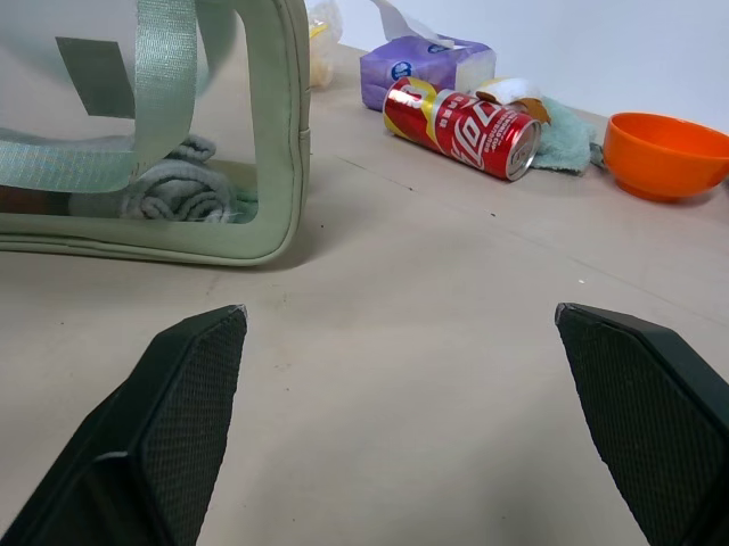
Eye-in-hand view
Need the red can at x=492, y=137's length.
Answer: I'd say 14.3cm.
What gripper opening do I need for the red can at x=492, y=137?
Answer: About 5.2cm, judging by the image.
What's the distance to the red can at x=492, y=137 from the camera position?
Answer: Its depth is about 36.2cm.
